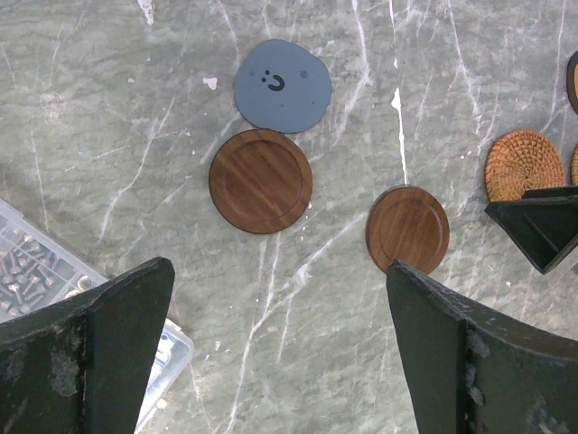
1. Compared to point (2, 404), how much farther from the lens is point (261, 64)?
28.1 centimetres farther.
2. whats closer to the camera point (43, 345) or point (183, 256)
Point (43, 345) is nearer.
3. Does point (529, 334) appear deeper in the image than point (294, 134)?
No
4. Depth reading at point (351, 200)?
36.6 centimetres, roughly.
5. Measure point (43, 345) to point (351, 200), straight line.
It's about 31.4 centimetres.
